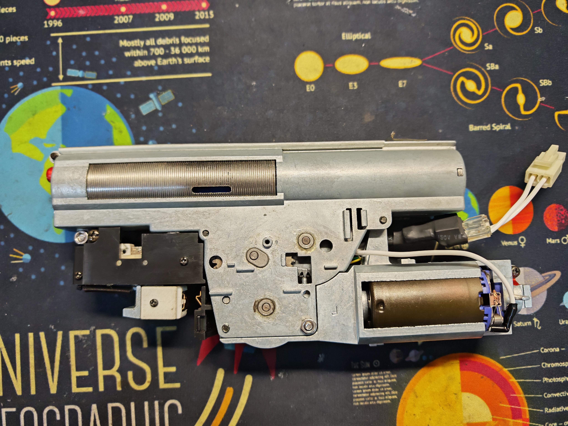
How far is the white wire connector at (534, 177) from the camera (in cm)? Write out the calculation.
Edge pixels: (551, 145), (497, 229)
True size ≈ 4.1 cm
Apparent size = √((551 - 497)² + (229 - 145)²) = 100 px
Focal length ≈ 390 px
Distance = focal length · true size / apparent size = 390 · 4.1 / 100 = 16.0 cm
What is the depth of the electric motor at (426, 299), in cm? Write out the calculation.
Edge pixels: (369, 306), (479, 301)
True size ≈ 4.4 cm
Apparent size = √((479 - 369)² + (306 - 301)²) = 110 px
Distance = focal length · true size / apparent size = 390 · 4.4 / 110 = 15.6 cm
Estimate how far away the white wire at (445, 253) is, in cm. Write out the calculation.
Edge pixels: (357, 250), (515, 299)
True size ≈ 6.2 cm
Apparent size = √((515 - 357)² + (299 - 250)²) = 165 px
Distance = focal length · true size / apparent size = 390 · 6.2 / 165 = 14.7 cm
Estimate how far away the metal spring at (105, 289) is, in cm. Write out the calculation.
Edge pixels: (78, 287), (132, 290)
True size ≈ 2.2 cm
Apparent size = √((132 - 78)² + (290 - 287)²) = 54 px
Distance = focal length · true size / apparent size = 390 · 2.2 / 54 = 15.9 cm
